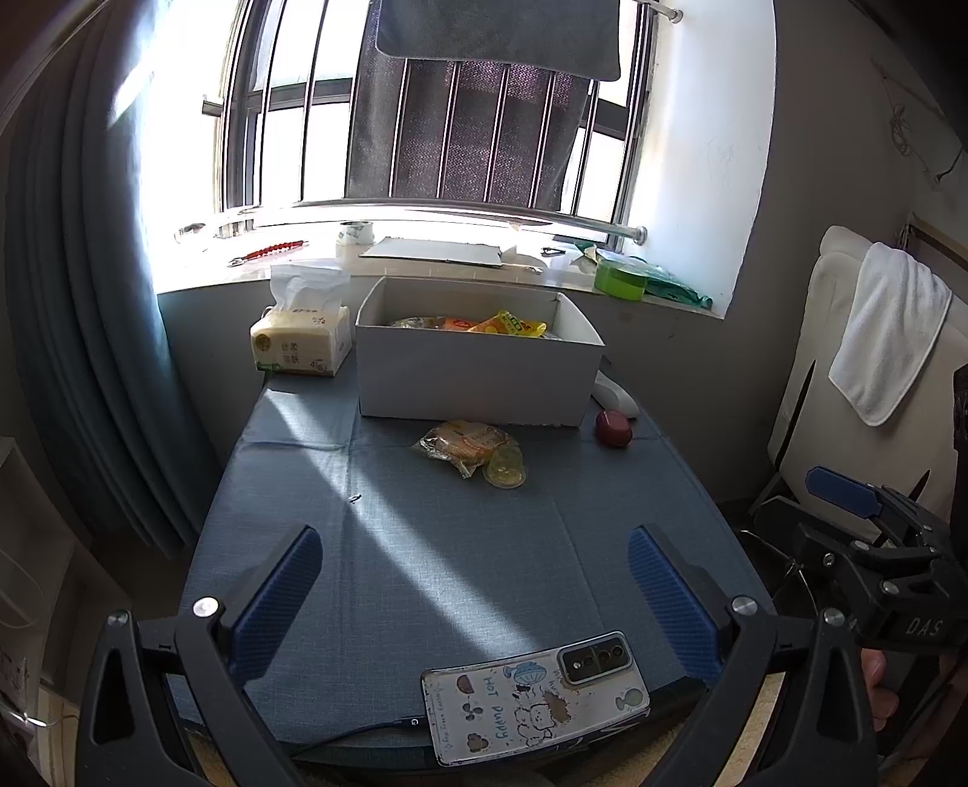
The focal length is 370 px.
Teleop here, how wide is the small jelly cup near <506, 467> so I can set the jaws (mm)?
About 47 mm, judging by the image.
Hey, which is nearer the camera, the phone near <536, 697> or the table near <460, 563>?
The phone is nearer.
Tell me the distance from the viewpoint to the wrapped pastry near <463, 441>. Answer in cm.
I'd estimate 39.3 cm.
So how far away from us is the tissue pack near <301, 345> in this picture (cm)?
Depth: 47.6 cm.
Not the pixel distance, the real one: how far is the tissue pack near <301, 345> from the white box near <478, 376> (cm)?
Best guess: 26.1 cm.
